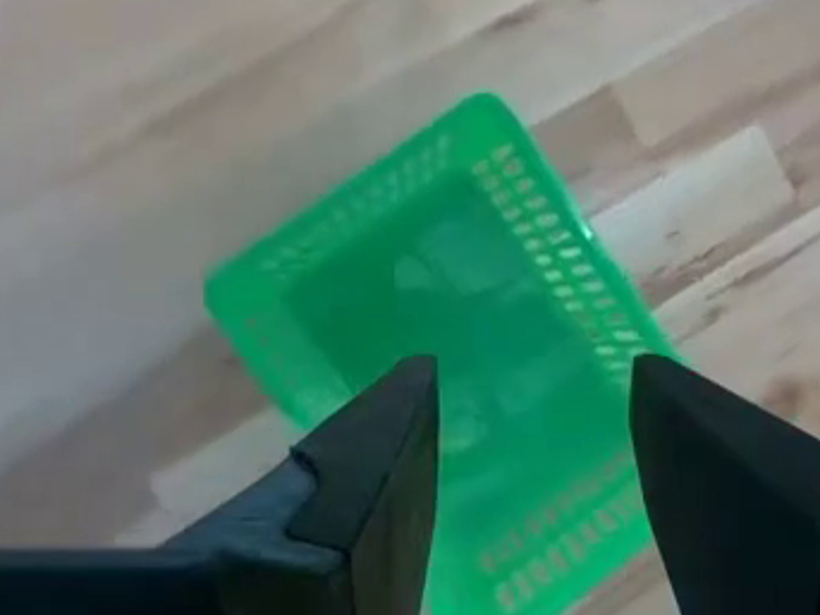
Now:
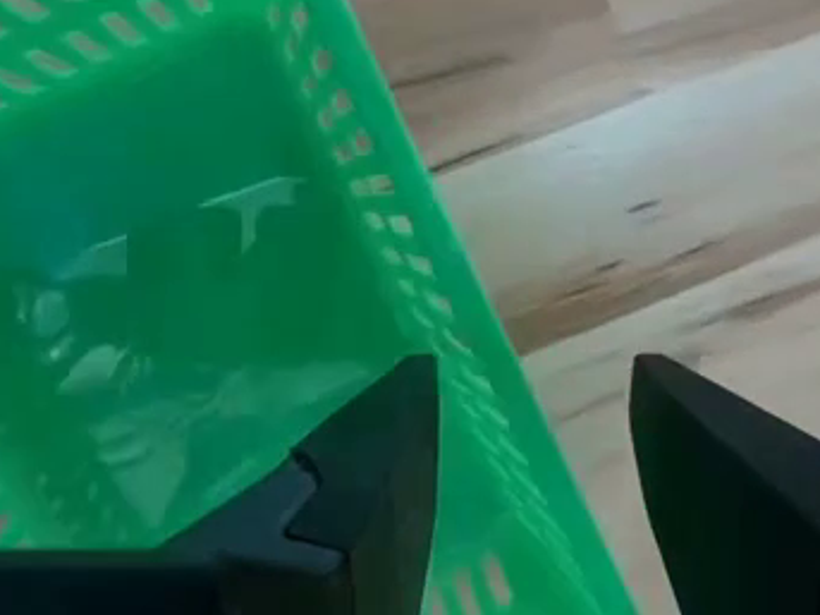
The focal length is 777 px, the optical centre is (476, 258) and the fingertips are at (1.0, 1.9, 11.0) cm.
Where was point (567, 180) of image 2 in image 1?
[631, 226]
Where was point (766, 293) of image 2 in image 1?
[750, 270]
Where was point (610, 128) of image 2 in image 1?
[649, 194]
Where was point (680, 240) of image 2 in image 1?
[696, 249]
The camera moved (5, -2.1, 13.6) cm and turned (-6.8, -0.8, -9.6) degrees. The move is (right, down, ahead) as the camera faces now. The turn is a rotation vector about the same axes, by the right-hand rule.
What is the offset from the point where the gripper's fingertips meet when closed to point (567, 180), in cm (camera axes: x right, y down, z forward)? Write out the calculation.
Match in image 1: (631, 226)
Lens distortion: small
Corrected for the turn = (631, 226) rotated by (6.8, 0.8, 9.6) degrees = (655, 161)
Disparity in x = 655 - 567 = 88 px
Pixels from centre = 655 - 476 = 179 px
Depth = (focal length * move right - pixels from centre * move ahead) / disparity = (777 * 5 - 179 * 13.6) / 88 = (3885 - 2434.4) / 88 = 1450.6 / 88 = 16.5 cm
Right of the camera = (x - centre x) * depth / focal length = (567 - 476) * 16.5 / 777 = 1.9 cm
Down from the camera = (y - centre y) * depth / focal length = (180 - 258) * 16.5 / 777 = -1.7 cm
From the fingertips = (right, down, depth) - fingertips = (1.9, -1.7, 16.5) - (1.0, 1.9, 11.0) = (0.9, -3.6, 5.5) cm
Between the fingers? no
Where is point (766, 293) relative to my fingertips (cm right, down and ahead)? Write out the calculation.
Match in image 1: (750, 270)
Lens distortion: small
Corrected for the turn = (750, 270) rotated by (6.8, 0.8, 9.6) degrees = (765, 225)
Disparity in y = 225 - 293 = -68 px
Pixels from centre = 225 - 258 = -33 px
Depth = (focal length * move down - pixels from centre * move ahead) / disparity = (777 * (-2.1) - (-33) * 13.6) / (-68) = (-1631.7 - (-448.8)) / (-68) = -1182.9 / (-68) = 17.4 cm
Right of the camera = (x - centre x) * depth / focal length = (766 - 476) * 17.4 / 777 = 6.5 cm
Down from the camera = (y - centre y) * depth / focal length = (293 - 258) * 17.4 / 777 = 0.8 cm
From the fingertips = (right, down, depth) - fingertips = (6.5, 0.8, 17.4) - (1.0, 1.9, 11.0) = (5.5, -1.1, 6.4) cm
Between the fingers? no
